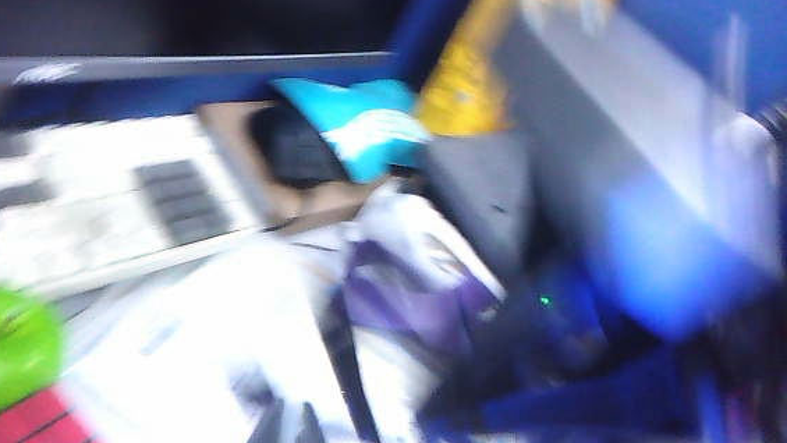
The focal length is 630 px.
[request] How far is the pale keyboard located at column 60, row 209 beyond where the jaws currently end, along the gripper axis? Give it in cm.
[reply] 30.5 cm
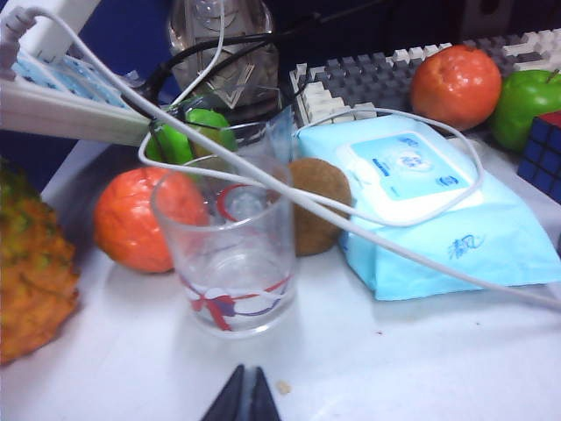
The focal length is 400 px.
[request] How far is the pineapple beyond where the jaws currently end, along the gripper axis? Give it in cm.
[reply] 11.9 cm
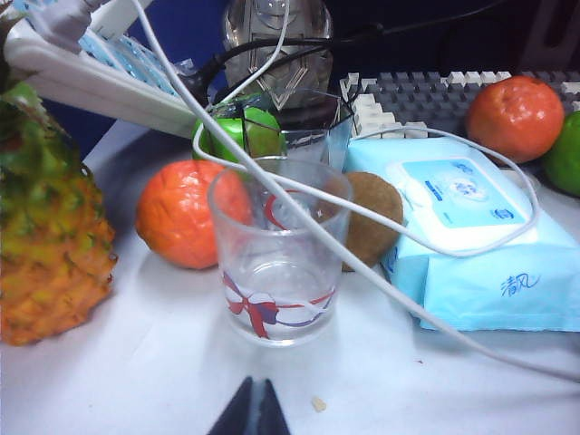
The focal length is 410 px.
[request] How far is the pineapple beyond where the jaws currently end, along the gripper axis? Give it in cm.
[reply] 11.7 cm
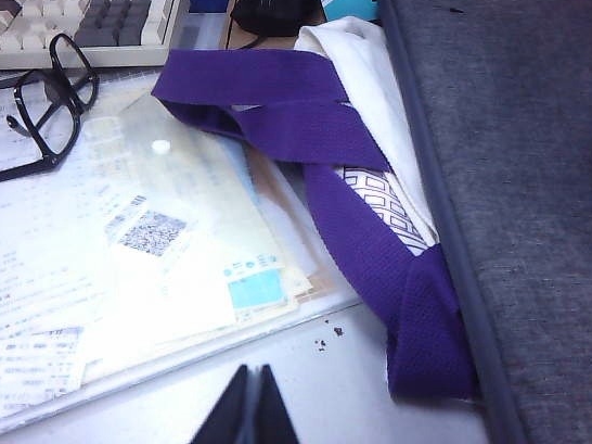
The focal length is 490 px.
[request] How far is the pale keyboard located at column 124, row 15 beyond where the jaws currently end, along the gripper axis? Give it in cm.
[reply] 40.6 cm
